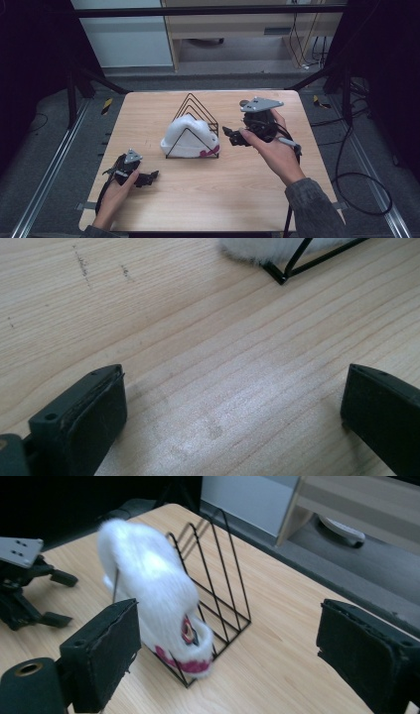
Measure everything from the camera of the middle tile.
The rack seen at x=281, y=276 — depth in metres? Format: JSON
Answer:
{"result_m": 0.133}
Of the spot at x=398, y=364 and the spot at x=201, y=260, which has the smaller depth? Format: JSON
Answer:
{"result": "spot at x=398, y=364"}
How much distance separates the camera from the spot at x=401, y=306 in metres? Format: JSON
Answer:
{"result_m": 0.128}
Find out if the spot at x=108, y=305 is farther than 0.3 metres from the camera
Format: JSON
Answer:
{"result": false}
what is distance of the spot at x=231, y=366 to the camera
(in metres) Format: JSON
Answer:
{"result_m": 0.113}
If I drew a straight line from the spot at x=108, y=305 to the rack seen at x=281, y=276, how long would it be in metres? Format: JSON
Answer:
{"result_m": 0.097}
